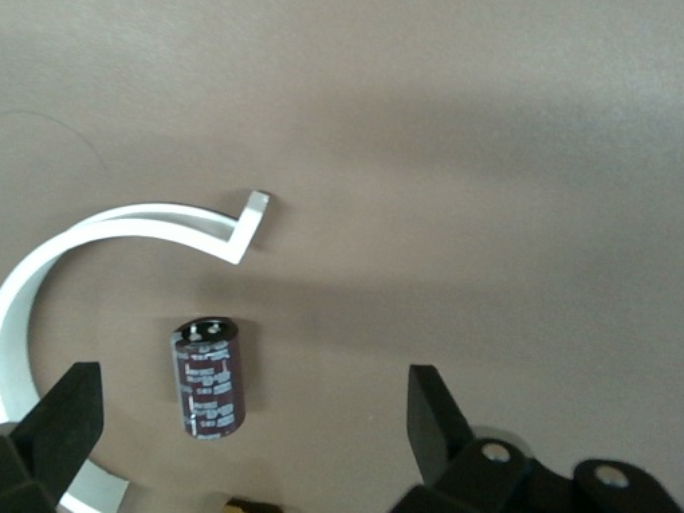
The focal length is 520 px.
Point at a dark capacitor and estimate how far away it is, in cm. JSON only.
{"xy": [211, 379], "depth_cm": 22.4}
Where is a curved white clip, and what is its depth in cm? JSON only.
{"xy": [11, 332], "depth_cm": 24.3}
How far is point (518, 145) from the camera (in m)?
0.219
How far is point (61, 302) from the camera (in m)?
0.252
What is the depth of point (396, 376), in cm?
24.7
